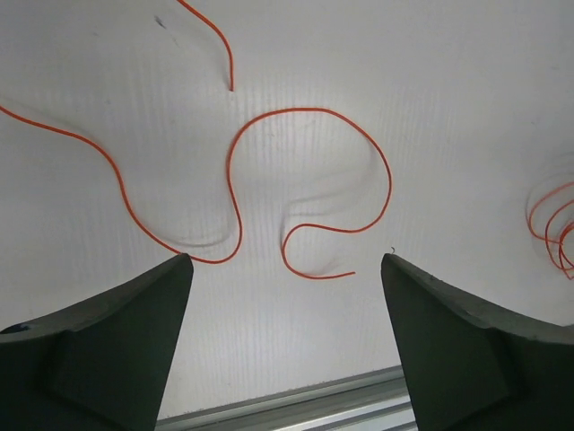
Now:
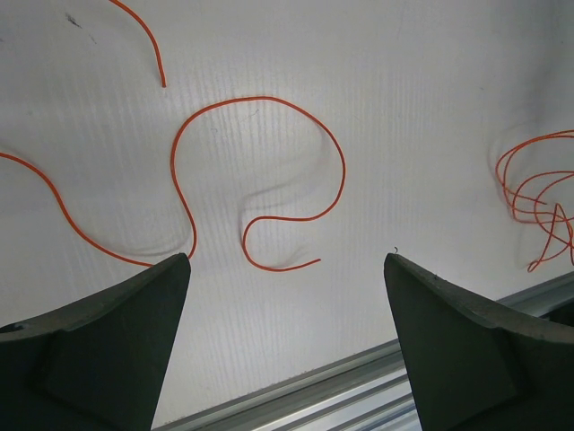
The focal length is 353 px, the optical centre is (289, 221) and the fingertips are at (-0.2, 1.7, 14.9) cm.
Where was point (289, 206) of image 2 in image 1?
[331, 217]
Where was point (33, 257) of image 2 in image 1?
[90, 234]
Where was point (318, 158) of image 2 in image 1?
[365, 173]
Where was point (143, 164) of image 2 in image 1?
[201, 160]
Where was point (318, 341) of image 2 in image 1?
[340, 353]
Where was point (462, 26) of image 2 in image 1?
[521, 59]
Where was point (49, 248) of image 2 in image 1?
[105, 228]
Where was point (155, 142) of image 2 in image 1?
[215, 141]
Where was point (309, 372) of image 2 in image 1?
[328, 382]
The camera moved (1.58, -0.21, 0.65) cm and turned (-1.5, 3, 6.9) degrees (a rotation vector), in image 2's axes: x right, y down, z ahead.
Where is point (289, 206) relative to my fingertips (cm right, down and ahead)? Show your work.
Match in image 1: (331, 217)
Lens distortion: small
Without the rotation = (331, 217) rotated by (1.5, -3, -6.9) degrees = (311, 204)
Parallax in x = 311 − 289 = 22 px
Pixels from centre = 311 − 289 = 22 px
Depth = (focal length × move right − pixels from centre × move ahead) / parallax = (353 × 1.58 − 22 × 0.65) / 22 = (557.74 − 14.3) / 22 = 543.44 / 22 = 24.7 cm
Right of the camera = (x − centre x) × depth / focal length = (289 − 289) × 24.7 / 353 = 0.0 cm
Down from the camera = (y − centre y) × depth / focal length = (206 − 221) × 24.7 / 353 = -1.0 cm
From the fingertips = (right, down, depth) − fingertips = (0.0, -1.0, 24.7) − (-0.2, 1.7, 14.9) = (0.2, -2.7, 9.8) cm
Is that point where the fingertips would close? no
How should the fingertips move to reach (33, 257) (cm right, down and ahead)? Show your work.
Match in image 1: (90, 234)
Lens distortion: small
Without the rotation = (90, 234) rotated by (1.5, -3, -6.9) degrees = (68, 251)
Parallax in x = 68 − 33 = 35 px
Pixels from centre = 68 − 289 = -221 px
Depth = (focal length × move right − pixels from centre × move ahead) / parallax = (353 × 1.58 − (-221) × 0.65) / 35 = (557.74 − (-143.65)) / 35 = 701.39 / 35 = 20.0 cm
Right of the camera ≈ -14.7 cm
Down from the camera ≈ 2.1 cm
From the fingertips = (right, down, depth) − fingertips = (-14.7, 2.1, 20.0) − (-0.2, 1.7, 14.9) = (-14.5, 0.4, 5.1) cm
Is that point where the fingertips would close? no
